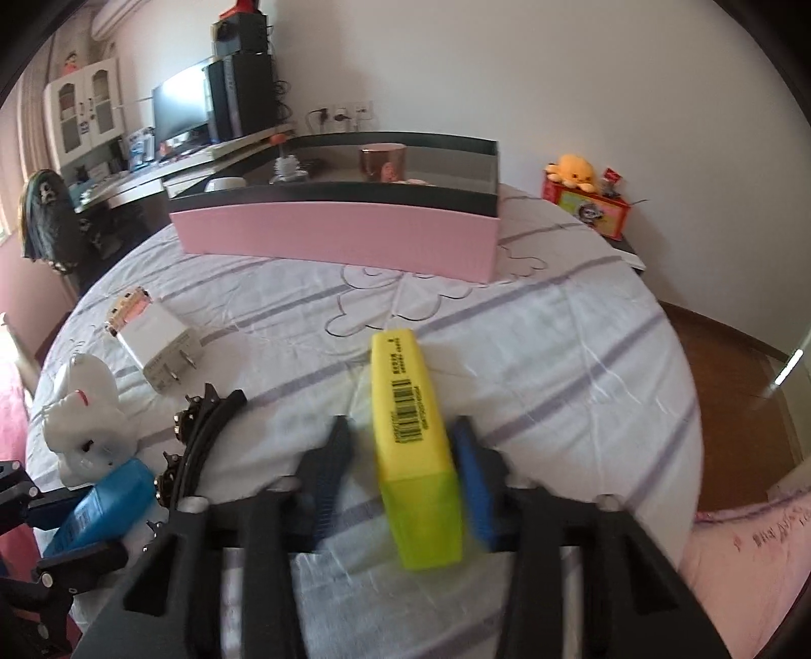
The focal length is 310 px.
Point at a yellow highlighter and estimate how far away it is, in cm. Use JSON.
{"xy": [415, 463], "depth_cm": 9.3}
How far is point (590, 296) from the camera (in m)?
0.181
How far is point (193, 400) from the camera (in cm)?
12.0
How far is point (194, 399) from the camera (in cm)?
12.1
